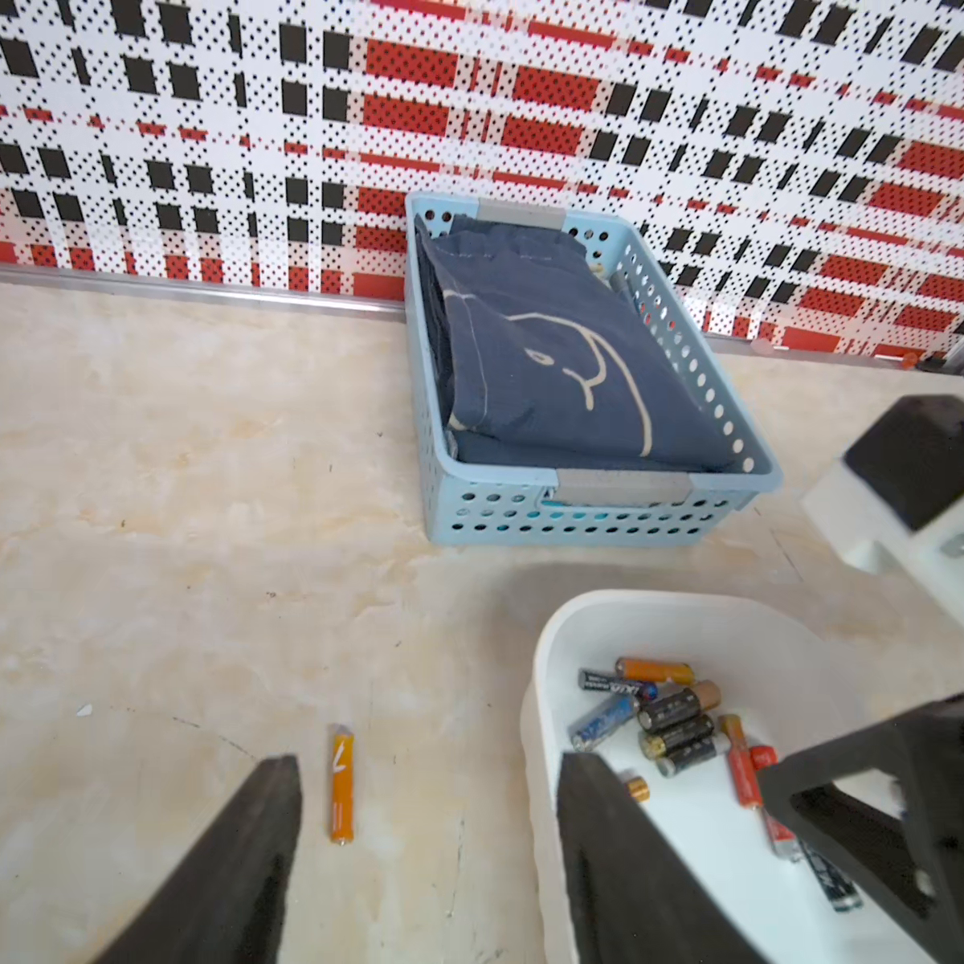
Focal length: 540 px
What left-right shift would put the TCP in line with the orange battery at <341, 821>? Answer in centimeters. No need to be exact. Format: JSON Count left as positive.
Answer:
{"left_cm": 4}
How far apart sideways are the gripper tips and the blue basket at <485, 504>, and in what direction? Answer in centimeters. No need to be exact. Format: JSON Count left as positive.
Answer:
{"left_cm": -3}
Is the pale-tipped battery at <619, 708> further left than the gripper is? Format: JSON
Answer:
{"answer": false}
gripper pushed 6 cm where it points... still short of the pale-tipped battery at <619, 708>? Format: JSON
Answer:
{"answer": true}
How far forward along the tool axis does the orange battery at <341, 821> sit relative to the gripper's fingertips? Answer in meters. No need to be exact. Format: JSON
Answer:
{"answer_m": 0.09}
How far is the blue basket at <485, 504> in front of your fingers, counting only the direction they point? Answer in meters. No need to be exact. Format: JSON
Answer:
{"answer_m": 0.21}
